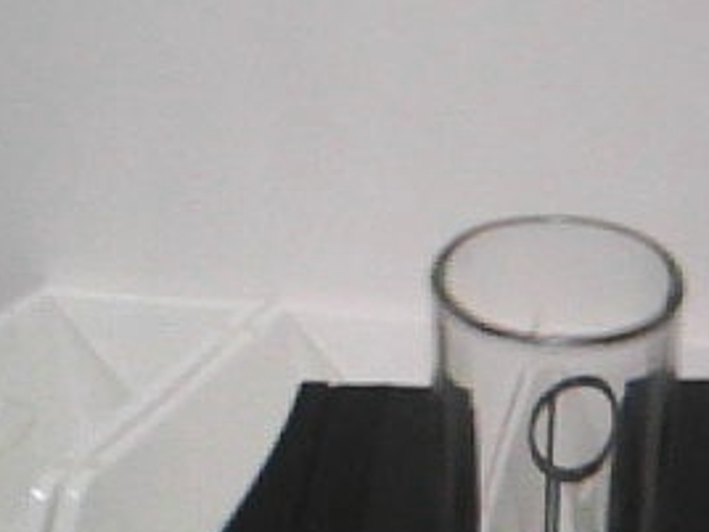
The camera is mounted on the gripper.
The surface at 284,377 is how far from the camera?
Answer:
roughly 29.1 in
Which is the more faraway one, the surface at 294,371 or the surface at 617,165?
Answer:
the surface at 294,371
Give the depth of the surface at 546,144 relative to the camera.
Answer:
roughly 25.6 in
